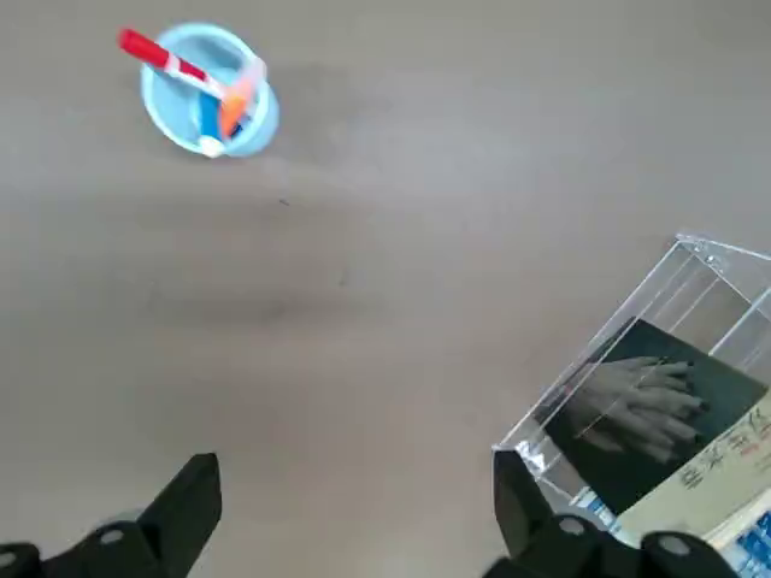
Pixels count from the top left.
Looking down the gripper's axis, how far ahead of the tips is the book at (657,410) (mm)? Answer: 263 mm
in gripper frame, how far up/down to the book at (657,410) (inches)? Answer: 3.4 in down
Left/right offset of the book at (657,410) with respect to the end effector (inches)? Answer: 10.1 in to the right
